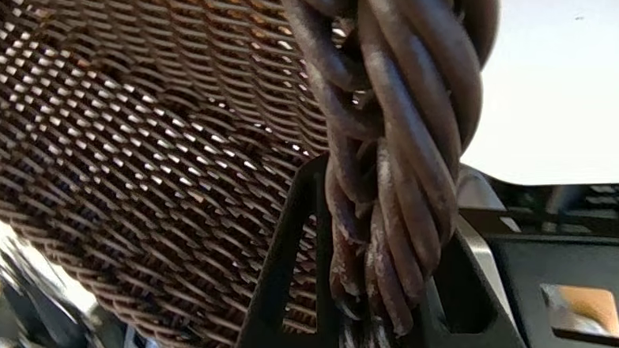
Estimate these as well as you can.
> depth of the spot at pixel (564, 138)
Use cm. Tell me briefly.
Around 37.9 cm.
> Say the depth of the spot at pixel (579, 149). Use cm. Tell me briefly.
37.6 cm or so.
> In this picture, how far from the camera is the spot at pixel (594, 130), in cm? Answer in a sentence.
The spot at pixel (594, 130) sits about 36.4 cm away.
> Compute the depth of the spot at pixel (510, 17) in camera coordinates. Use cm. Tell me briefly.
Approximately 36.1 cm.
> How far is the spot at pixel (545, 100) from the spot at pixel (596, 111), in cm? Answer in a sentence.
My estimate is 3.4 cm.
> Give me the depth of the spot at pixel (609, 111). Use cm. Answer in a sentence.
It's about 35.2 cm away.
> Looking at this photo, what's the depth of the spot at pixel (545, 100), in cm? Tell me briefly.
Somewhere near 37.4 cm.
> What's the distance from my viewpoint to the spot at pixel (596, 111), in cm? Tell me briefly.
Maybe 35.7 cm.
